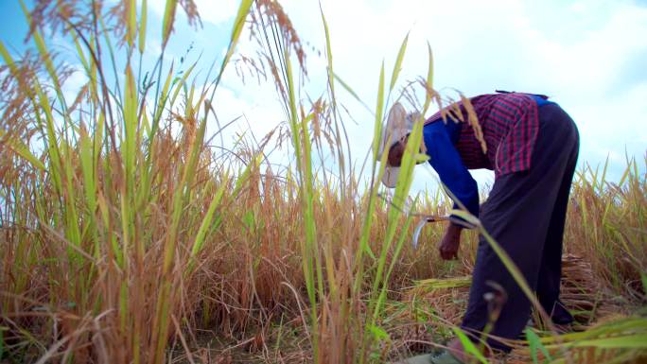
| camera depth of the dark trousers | 5.6 ft |
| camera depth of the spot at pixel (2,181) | 5.4 ft |
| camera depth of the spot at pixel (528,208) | 5.7 ft |
